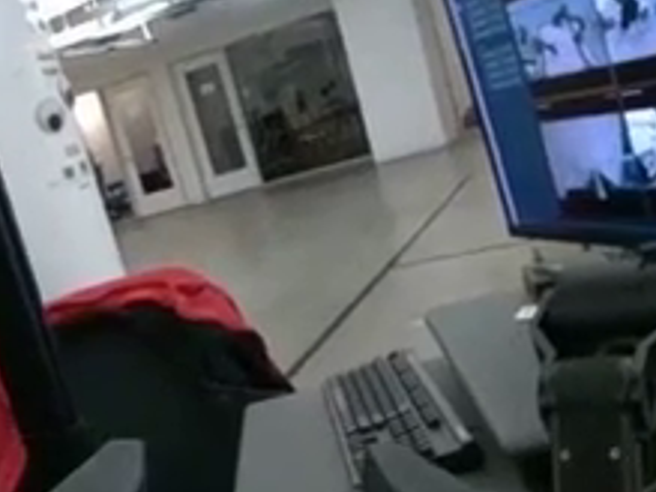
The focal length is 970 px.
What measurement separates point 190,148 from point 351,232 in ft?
3.699

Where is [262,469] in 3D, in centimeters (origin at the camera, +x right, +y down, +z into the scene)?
(-9.3, 30.7, 132.3)

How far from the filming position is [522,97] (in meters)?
1.367

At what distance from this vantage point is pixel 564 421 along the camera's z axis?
49.9cm

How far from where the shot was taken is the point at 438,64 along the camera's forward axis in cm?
629.5

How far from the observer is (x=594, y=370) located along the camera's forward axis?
50.0cm

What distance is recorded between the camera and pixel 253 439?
1435mm

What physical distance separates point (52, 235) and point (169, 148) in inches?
65.24

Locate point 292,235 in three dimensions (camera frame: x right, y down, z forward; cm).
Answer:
(-23.3, -5.8, 580.2)

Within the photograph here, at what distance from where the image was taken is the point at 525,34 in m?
1.309

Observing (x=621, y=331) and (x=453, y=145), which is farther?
(x=453, y=145)

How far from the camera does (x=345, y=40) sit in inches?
241.42

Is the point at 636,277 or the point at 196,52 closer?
the point at 636,277

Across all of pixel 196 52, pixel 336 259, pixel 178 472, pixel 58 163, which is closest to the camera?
pixel 178 472

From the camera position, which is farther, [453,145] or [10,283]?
[453,145]

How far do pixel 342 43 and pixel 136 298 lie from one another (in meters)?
4.526

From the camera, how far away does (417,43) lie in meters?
6.242

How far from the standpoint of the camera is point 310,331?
4.671m

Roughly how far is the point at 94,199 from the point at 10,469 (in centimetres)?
312.0

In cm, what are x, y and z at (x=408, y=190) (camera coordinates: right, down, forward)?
(46.7, -33.3, 620.8)

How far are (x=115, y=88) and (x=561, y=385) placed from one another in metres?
5.593

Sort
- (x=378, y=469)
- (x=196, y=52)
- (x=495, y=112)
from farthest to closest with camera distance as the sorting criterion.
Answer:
(x=196, y=52), (x=495, y=112), (x=378, y=469)

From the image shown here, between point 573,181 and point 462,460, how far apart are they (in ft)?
1.293
